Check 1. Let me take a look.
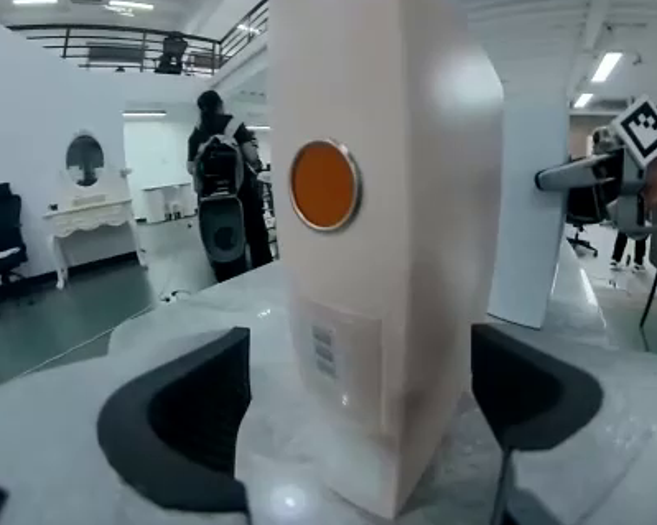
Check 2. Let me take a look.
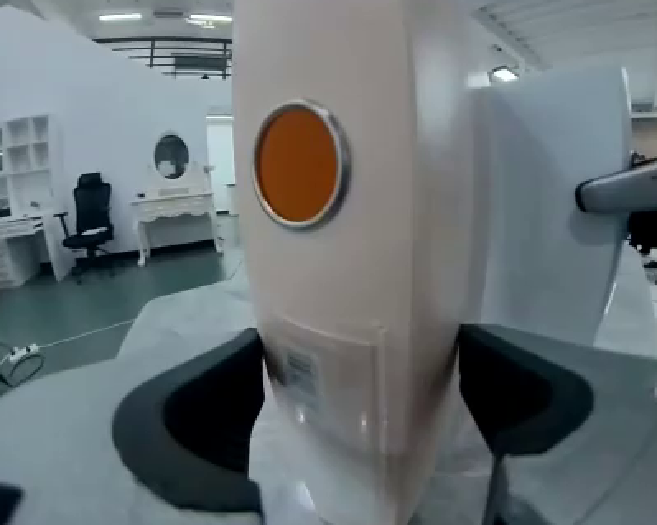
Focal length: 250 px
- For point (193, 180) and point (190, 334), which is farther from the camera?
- point (193, 180)
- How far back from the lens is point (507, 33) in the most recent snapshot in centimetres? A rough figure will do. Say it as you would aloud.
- one hundred sixty centimetres
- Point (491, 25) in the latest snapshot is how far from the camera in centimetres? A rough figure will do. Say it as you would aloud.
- one hundred forty-seven centimetres
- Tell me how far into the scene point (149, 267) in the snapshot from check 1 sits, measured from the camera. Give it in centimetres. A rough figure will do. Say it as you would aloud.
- two hundred forty-nine centimetres
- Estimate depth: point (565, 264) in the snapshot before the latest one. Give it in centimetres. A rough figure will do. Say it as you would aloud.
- forty-four centimetres
